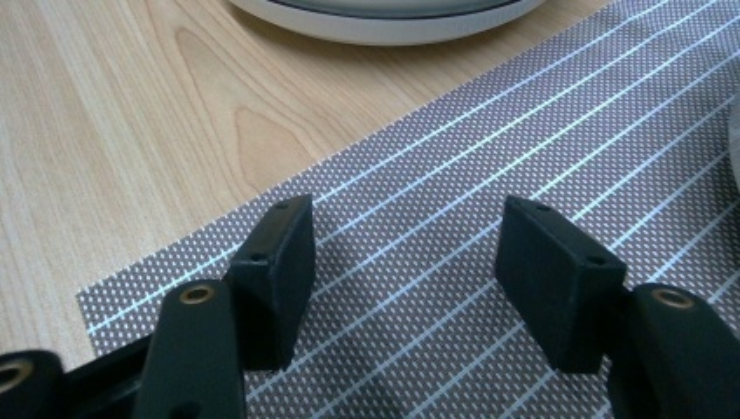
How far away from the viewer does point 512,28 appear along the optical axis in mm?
163

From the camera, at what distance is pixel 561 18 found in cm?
16.7

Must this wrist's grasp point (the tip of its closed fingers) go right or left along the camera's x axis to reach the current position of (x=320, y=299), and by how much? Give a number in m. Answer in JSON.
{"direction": "left", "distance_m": 0.022}

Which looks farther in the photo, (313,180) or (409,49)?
(409,49)

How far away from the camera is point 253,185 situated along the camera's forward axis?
0.123 meters

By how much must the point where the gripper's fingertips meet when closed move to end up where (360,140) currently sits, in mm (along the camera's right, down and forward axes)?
(-12, -30, 20)

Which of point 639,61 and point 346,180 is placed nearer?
point 346,180

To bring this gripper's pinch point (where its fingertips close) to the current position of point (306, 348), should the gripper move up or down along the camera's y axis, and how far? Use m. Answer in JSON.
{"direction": "down", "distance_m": 0.029}

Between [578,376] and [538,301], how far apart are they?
0.034 m

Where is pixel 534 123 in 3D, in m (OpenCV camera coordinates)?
(0.059, -0.031, 0.135)

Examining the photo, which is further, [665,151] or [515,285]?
[665,151]

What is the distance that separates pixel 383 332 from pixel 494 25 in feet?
0.356

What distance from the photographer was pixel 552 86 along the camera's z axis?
14.5 centimetres

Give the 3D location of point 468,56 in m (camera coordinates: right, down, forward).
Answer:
(0.040, -0.062, 0.154)

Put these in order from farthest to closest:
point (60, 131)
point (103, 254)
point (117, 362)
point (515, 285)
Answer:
point (60, 131), point (103, 254), point (515, 285), point (117, 362)

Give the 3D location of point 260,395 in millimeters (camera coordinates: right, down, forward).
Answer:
(-26, 45, 92)

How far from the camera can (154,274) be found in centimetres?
10.8

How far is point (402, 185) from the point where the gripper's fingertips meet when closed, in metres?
0.017

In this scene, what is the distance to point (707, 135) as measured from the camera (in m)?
0.132

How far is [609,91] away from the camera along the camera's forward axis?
0.144 meters

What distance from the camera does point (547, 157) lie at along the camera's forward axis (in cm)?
12.8

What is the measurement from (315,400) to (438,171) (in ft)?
0.251

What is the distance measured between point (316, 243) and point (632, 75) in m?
0.139

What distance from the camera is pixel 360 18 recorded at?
0.387 ft

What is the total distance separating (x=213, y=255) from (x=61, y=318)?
4.2 cm

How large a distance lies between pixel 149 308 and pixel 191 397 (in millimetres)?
70

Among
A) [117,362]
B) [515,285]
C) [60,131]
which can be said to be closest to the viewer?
[117,362]
